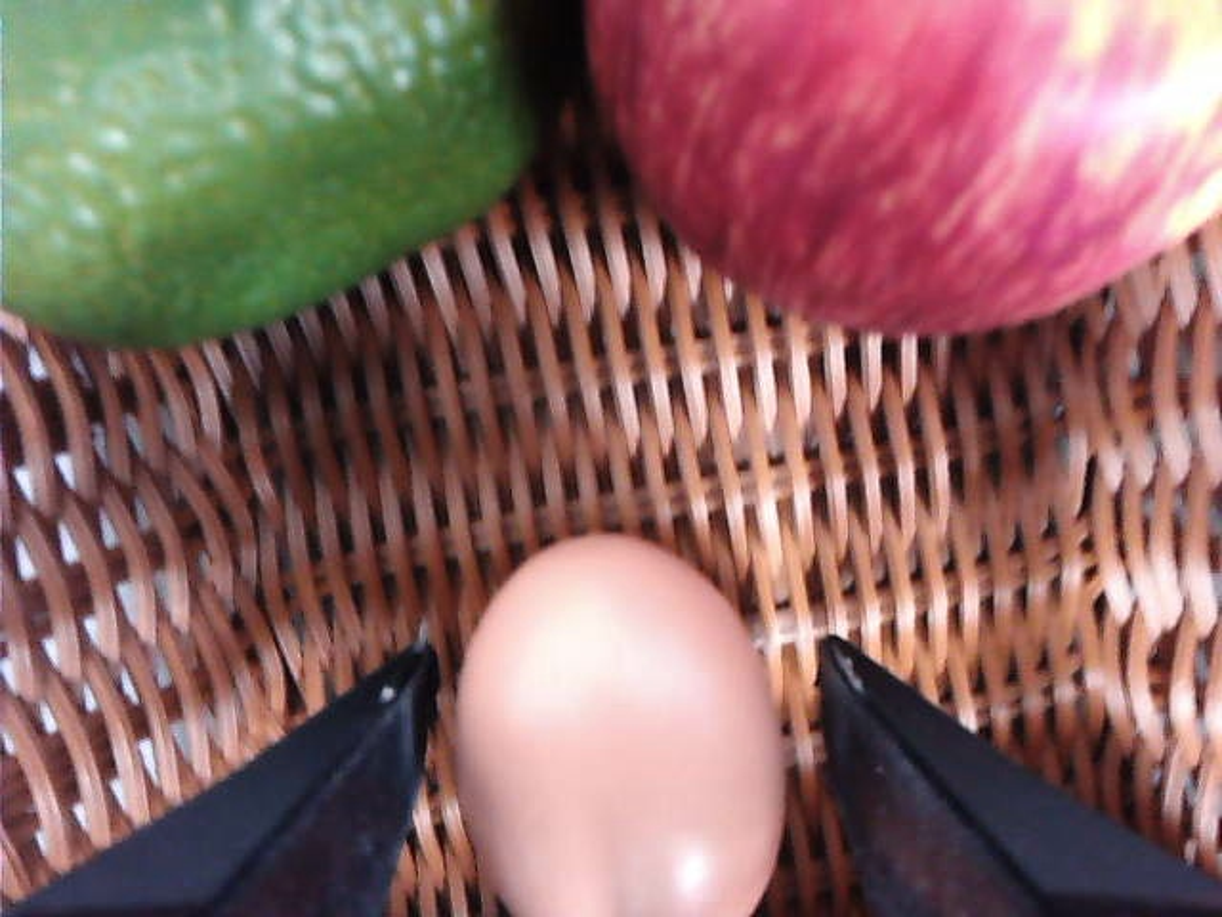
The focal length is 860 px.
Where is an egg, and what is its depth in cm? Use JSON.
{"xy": [615, 734], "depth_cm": 10.0}
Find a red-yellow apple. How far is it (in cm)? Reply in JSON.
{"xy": [917, 144], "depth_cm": 6.0}
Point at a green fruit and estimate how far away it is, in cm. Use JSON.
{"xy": [251, 155], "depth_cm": 8.4}
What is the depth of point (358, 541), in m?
0.13
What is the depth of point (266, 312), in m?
0.10
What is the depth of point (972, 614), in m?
0.13
